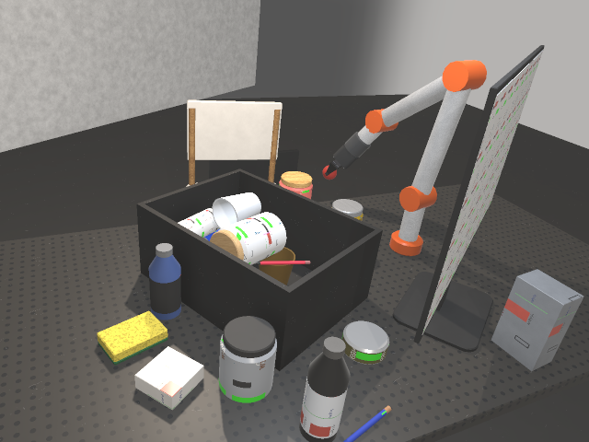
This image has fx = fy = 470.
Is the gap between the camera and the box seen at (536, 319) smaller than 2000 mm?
yes

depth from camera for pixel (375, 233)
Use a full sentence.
Relative to the camera, pixel (375, 233) sits at a depth of 934 mm.

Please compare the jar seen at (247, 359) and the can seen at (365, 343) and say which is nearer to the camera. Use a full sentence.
For the jar seen at (247, 359) versus the can seen at (365, 343), closer to the camera is the jar.

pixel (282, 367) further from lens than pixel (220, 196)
no

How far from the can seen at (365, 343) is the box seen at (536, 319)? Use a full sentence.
The real-world distance between the box seen at (536, 319) and the can seen at (365, 343) is approximately 307 mm.

